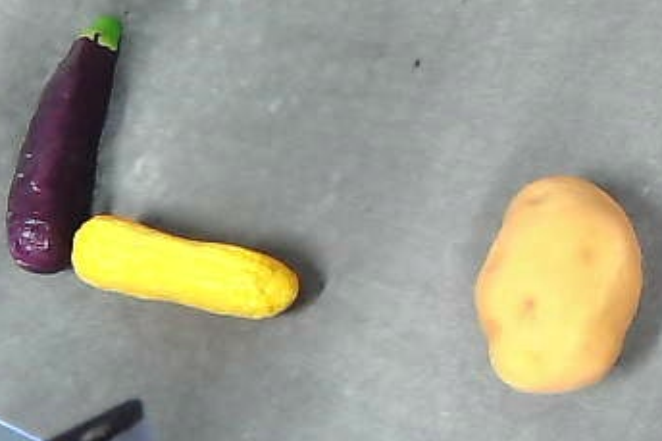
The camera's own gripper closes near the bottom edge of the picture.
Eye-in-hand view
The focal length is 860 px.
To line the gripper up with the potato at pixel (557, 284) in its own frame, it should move 1.6 inches to the right and 2.3 inches down.
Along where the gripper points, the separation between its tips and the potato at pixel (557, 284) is 7.6 inches.
